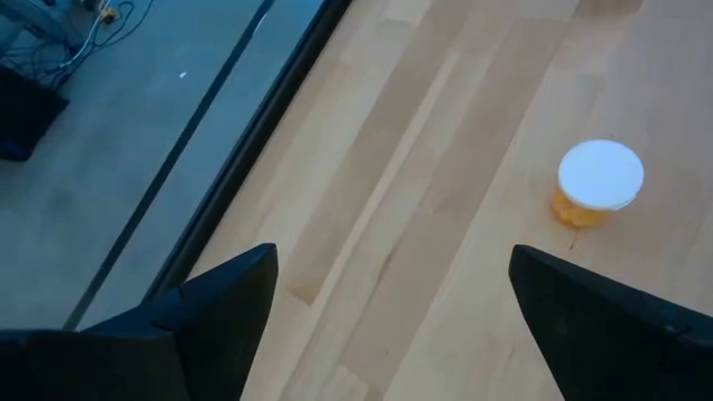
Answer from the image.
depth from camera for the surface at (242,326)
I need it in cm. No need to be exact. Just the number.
9
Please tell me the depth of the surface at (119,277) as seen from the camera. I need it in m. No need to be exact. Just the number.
1.56
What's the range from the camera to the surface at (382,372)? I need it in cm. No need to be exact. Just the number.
29
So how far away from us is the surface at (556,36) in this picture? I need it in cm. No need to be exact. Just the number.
33
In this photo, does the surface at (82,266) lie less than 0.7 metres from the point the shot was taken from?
No
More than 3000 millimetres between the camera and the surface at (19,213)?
No
